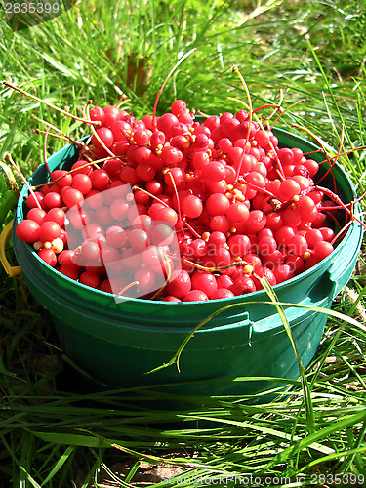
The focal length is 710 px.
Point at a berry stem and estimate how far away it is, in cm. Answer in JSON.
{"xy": [48, 103], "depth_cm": 41.2}
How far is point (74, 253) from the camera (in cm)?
40.5
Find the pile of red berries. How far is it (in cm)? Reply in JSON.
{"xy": [180, 208], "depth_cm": 41.3}
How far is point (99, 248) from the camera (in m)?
0.399
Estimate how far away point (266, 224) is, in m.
0.420
